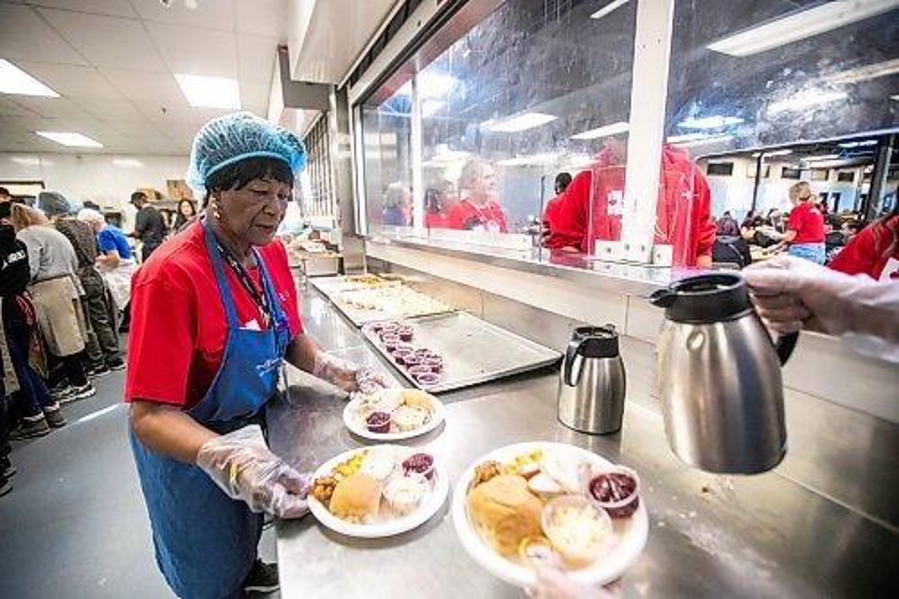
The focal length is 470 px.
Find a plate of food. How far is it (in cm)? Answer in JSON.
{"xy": [551, 513], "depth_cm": 57.7}
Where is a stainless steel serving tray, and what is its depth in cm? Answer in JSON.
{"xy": [470, 349], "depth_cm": 135.0}
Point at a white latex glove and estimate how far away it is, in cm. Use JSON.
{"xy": [254, 473], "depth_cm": 69.2}
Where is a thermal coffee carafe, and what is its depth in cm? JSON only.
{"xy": [720, 376], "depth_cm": 51.4}
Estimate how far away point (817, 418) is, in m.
0.688
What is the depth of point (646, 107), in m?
1.017
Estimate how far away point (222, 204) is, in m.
0.910
